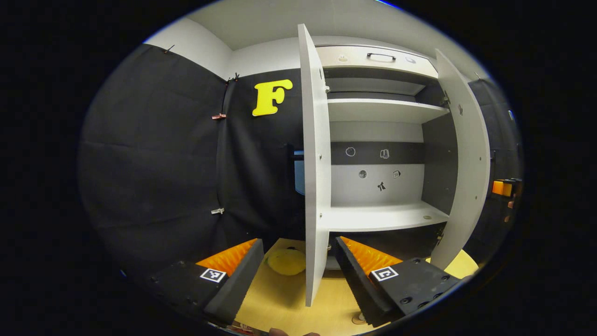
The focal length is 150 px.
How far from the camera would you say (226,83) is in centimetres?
90.3

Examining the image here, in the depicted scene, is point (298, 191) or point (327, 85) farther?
point (298, 191)

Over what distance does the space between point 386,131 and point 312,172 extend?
0.617 metres

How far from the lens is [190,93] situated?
600mm

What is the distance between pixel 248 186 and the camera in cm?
95.7

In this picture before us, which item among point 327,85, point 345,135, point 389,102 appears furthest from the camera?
point 345,135

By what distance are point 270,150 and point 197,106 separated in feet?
1.949

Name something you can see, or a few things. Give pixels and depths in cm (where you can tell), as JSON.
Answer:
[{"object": "round yellow coaster", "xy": [285, 261], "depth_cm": 59.4}, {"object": "pale wooden table", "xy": [280, 303]}]

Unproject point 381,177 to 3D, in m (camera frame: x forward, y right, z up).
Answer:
(0.617, 0.387, -0.039)

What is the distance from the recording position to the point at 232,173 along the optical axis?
3.093 ft

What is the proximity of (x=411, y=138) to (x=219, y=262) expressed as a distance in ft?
2.699

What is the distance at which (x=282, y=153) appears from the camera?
0.933 metres

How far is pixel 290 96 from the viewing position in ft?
2.963

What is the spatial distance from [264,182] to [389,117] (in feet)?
2.717

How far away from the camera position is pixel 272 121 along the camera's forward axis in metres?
0.923

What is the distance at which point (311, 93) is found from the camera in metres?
0.173

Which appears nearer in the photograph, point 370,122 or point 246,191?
point 370,122

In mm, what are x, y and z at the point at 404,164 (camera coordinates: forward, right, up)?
(583, 510, 28)
